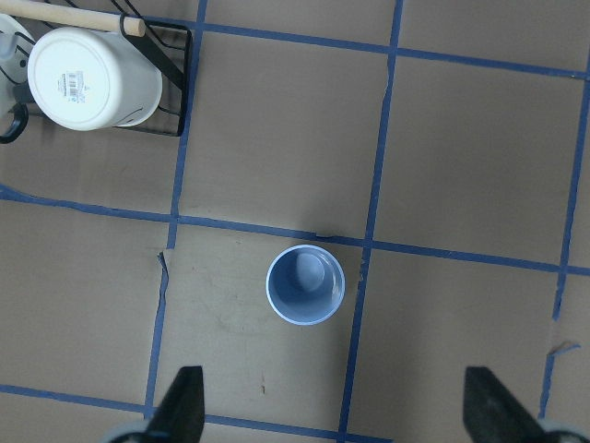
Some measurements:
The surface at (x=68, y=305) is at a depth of fifty-three centimetres.
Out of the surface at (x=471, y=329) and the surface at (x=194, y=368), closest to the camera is the surface at (x=194, y=368).
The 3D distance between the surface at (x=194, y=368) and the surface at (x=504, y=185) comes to forty-nine centimetres.
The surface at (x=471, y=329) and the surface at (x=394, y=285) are eleven centimetres apart.
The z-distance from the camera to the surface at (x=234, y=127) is fifty-three centimetres.
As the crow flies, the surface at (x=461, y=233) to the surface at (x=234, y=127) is thirty-one centimetres.
